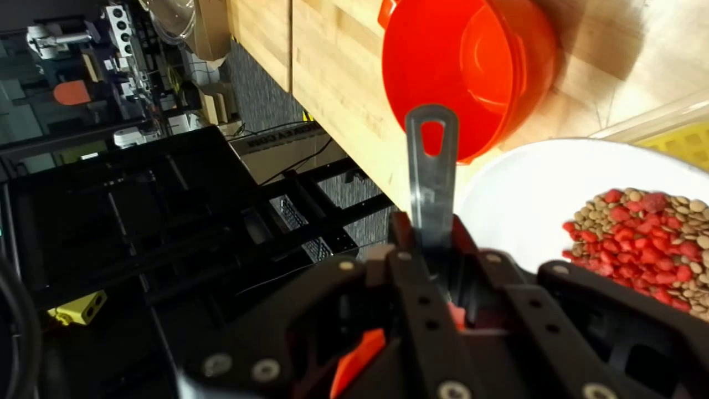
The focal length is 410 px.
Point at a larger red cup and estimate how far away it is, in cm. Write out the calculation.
Position in the image: (468, 54)
Endpoints: (384, 81), (552, 81)
Span in pixels = 552 - 384 = 168 px
Physical span ≈ 13.7 cm
Depth = focal length · physical span / span in pixels = 410 · 13.7 / 168 = 33.4 cm
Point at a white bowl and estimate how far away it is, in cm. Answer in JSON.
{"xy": [535, 184], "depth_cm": 22.3}
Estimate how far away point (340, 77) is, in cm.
56.9
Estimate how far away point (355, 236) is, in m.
2.450
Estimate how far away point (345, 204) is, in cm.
245.8
